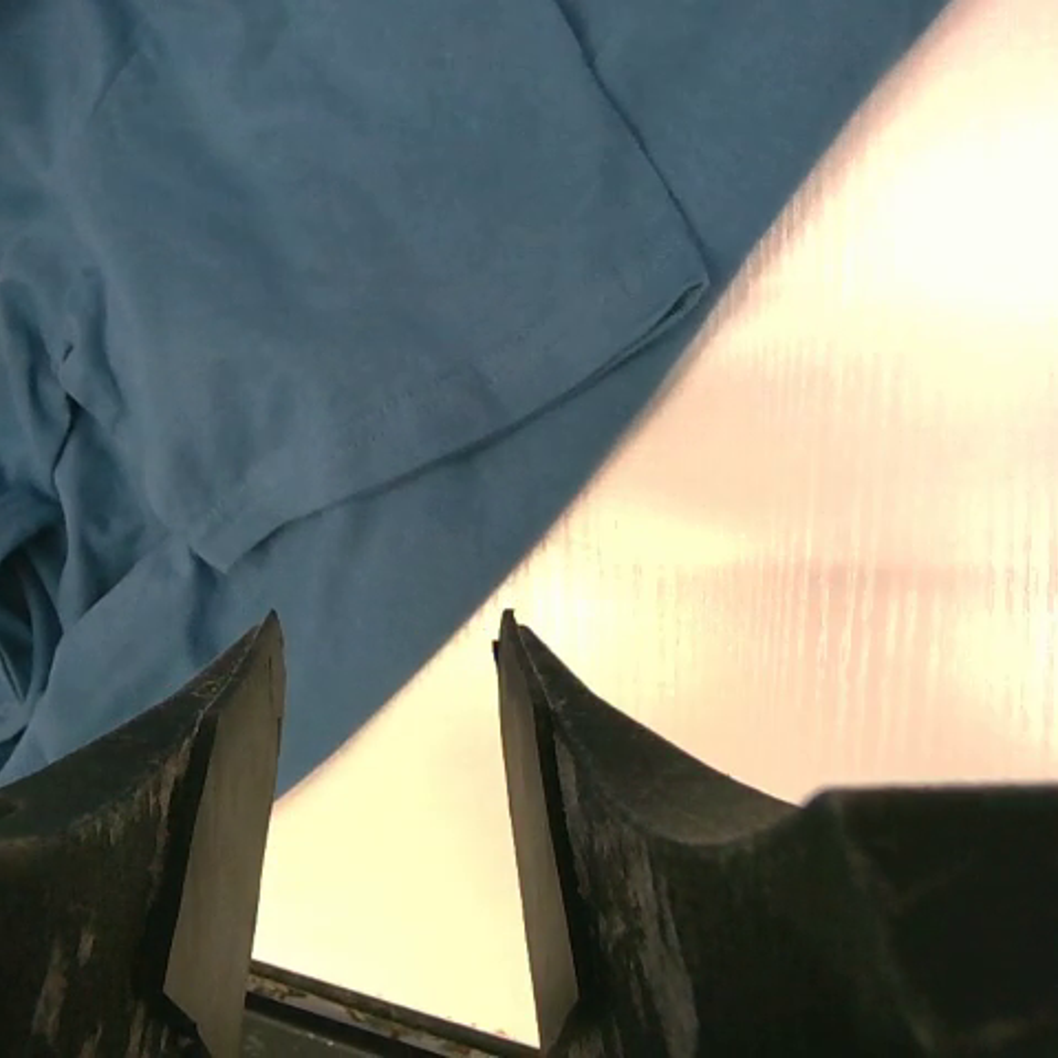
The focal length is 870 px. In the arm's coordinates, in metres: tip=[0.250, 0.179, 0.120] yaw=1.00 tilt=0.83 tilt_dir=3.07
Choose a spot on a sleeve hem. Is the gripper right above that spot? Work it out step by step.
Sleeve hem: at (441, 419)
Going straight down, the gripper lands at: (577, 545)
Offset right in the image ≈ -0.040 m
Offset up in the image ≈ 0.035 m
Image right, in the arm's axes = (cos(yaw), sin(yaw)) = (cos(1.00), sin(1.00)) = (0.540, 0.841)
Image up, in the arm's axes = (-sin(yaw), cos(yaw)) = (-0.841, 0.540)
Move = offset right · image right + offset up · image up = -0.040 · (0.540, 0.841) + 0.035 · (-0.841, 0.540) = (-0.051, -0.015) m
Target = tip + move = (0.250, 0.179) + (-0.051, -0.015) = (0.199, 0.164) m
Length of the move = √((-0.051)² + (-0.015)²) = 0.053 m
Lined up (within 0.02 m)? 0.053 ≥ 0.02, so no
